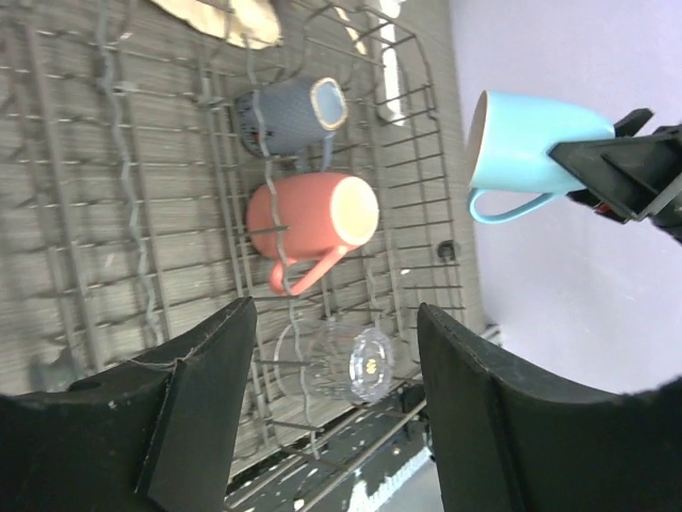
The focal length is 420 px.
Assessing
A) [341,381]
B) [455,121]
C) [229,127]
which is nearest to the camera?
[341,381]

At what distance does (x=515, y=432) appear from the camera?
0.203 ft

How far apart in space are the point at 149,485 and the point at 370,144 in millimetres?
544

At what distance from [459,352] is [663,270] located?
2.612 ft

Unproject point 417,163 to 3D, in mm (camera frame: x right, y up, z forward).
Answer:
(122, 150, 668)

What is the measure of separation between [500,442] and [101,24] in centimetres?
37.8

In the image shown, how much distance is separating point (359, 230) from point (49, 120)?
235 mm

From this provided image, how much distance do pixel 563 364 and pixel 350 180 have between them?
690 mm

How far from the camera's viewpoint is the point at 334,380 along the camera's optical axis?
1.218ft

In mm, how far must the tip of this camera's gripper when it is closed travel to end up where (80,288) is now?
225

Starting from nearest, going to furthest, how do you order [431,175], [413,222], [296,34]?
[296,34], [413,222], [431,175]

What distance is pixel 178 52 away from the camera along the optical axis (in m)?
0.357

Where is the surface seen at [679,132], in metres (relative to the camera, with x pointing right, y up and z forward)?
(0.241, 0.089, 0.293)

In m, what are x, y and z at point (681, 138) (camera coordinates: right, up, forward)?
(0.242, 0.085, 0.293)

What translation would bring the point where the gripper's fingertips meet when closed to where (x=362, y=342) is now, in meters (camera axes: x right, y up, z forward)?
(0.022, -0.059, 0.225)

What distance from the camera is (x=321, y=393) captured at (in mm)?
389

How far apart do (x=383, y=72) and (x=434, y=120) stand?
178mm

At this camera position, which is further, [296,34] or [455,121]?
[455,121]

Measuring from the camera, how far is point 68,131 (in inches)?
11.32

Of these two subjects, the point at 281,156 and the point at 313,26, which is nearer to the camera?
the point at 281,156

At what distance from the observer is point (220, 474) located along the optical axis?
0.100m

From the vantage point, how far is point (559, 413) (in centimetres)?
5.0

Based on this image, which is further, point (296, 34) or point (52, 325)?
point (296, 34)

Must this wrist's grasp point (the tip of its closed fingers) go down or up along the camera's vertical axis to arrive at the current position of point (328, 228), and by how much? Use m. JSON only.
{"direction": "up", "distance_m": 0.040}

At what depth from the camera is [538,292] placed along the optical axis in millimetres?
825

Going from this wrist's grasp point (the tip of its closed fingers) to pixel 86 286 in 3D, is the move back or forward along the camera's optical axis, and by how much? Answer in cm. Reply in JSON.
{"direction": "forward", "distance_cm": 14.0}

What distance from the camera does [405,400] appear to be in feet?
1.916
